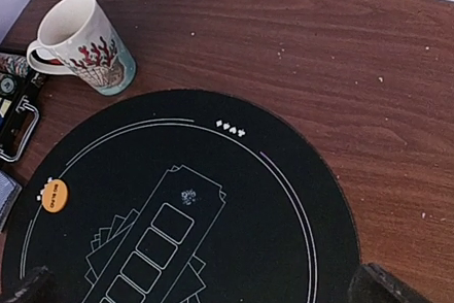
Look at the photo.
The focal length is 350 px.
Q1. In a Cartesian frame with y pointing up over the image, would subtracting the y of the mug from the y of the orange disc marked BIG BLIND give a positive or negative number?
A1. negative

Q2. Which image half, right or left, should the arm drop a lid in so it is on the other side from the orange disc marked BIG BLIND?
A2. right

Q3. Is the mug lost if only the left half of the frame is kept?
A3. no

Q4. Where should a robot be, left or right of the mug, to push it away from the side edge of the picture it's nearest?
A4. left

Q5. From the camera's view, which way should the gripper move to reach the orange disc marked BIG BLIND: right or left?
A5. left

